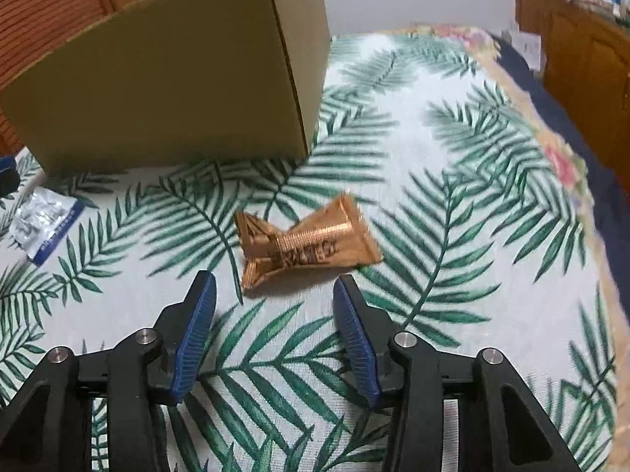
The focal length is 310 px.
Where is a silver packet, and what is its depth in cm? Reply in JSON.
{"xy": [44, 222], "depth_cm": 20.4}
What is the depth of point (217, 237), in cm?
16.8
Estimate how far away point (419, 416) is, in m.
0.05
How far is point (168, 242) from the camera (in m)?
0.17
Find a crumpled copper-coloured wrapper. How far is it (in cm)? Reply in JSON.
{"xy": [305, 241], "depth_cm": 13.0}
